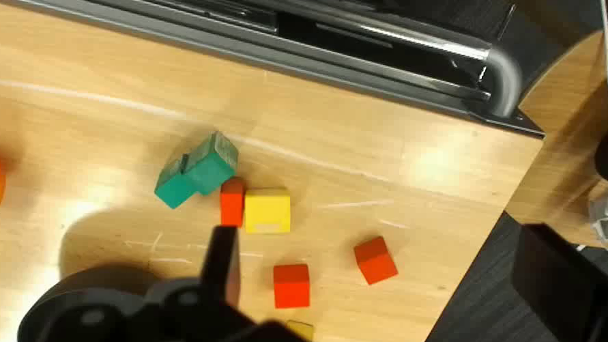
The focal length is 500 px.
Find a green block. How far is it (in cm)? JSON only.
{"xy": [211, 164], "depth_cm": 40.5}
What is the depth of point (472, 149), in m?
0.46
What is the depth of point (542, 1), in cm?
66.2
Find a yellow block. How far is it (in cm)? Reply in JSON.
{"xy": [266, 201], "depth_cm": 44.3}
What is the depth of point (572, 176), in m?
0.61
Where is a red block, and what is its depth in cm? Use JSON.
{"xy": [291, 274], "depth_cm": 51.5}
